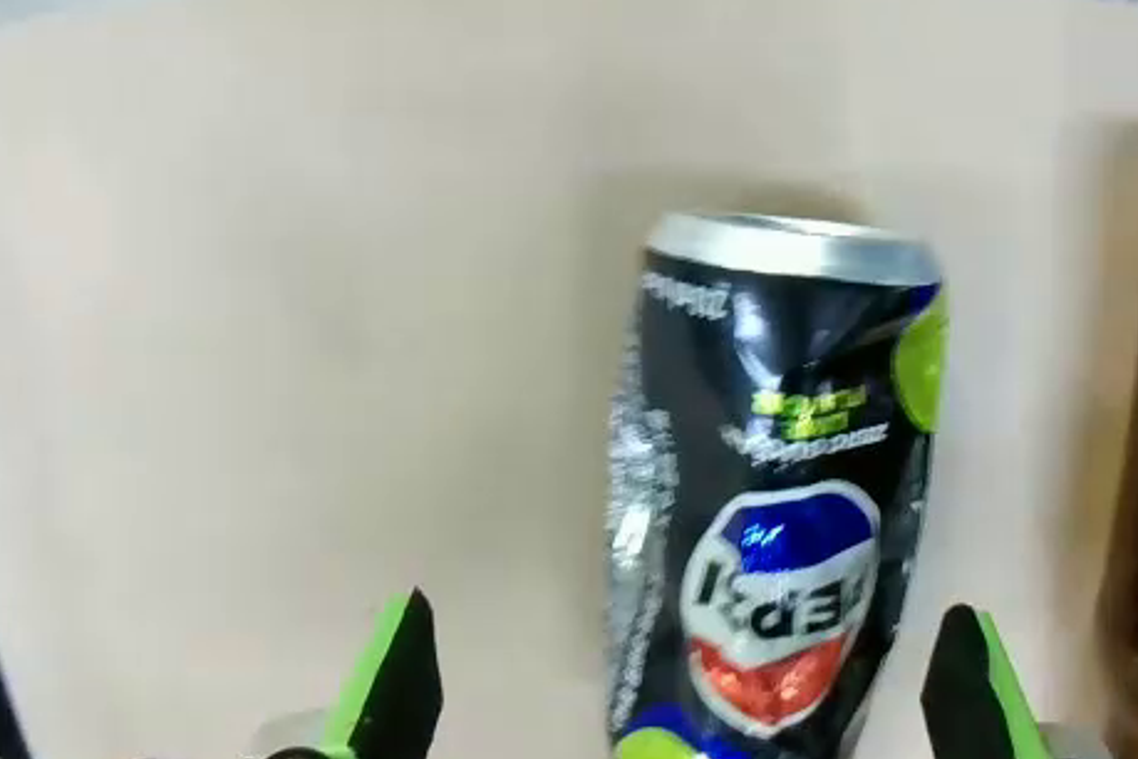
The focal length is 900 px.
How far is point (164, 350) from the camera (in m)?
0.190
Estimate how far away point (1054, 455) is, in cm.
18.6
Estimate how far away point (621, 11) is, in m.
0.166
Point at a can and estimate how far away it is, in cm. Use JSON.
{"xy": [774, 405], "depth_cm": 13.6}
